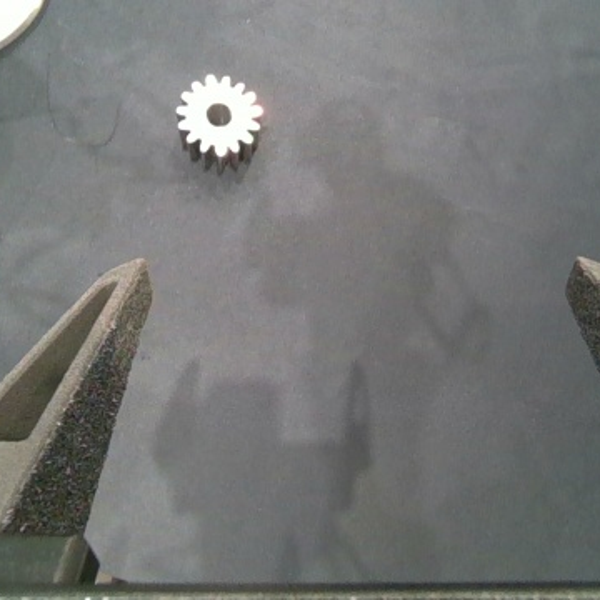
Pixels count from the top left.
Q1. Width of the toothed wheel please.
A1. around 4.8 cm

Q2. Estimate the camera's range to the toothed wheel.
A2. around 33.2 cm

